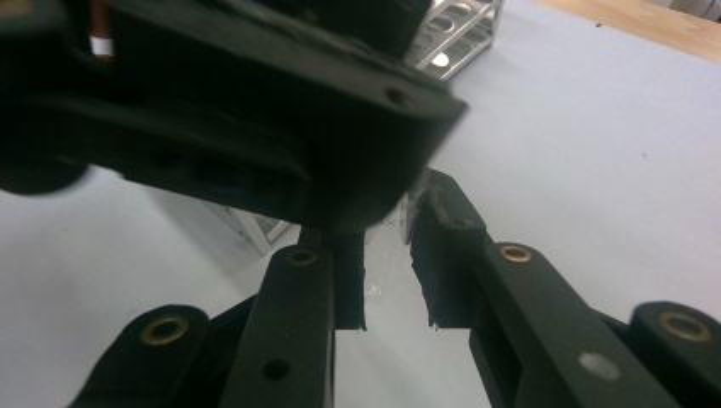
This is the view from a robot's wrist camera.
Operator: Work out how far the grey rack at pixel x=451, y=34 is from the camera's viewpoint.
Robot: 241 millimeters
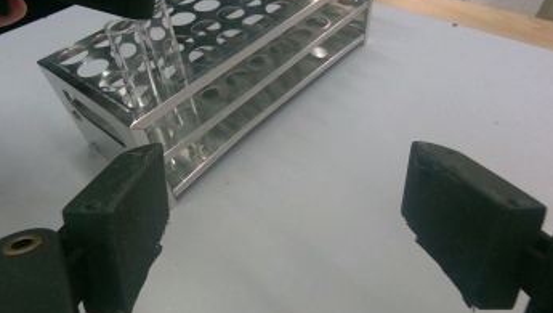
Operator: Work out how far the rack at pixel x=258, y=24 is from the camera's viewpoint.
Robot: 225 millimeters
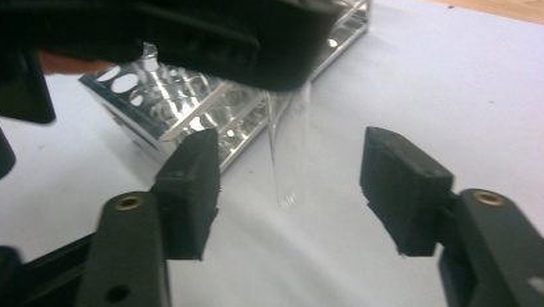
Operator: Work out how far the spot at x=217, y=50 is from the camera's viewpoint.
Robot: 66 millimeters
